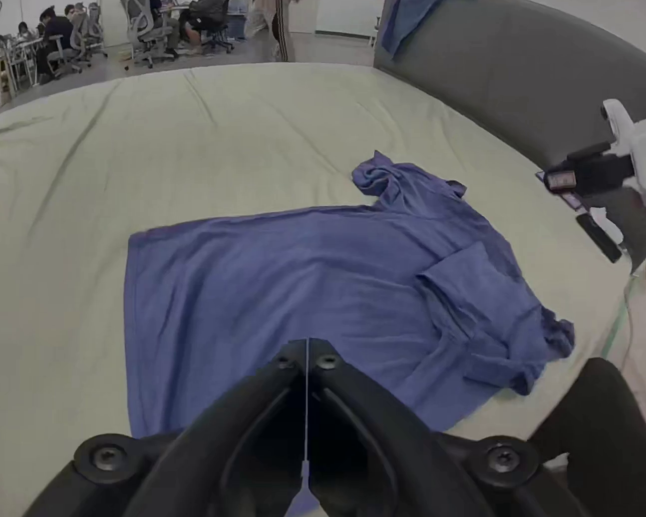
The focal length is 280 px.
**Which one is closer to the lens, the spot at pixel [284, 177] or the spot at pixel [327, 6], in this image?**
the spot at pixel [284, 177]

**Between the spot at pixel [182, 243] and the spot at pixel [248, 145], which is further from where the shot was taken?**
the spot at pixel [248, 145]

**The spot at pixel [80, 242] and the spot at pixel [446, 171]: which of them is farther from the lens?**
the spot at pixel [446, 171]

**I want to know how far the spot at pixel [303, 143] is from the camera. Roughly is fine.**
about 0.56 m

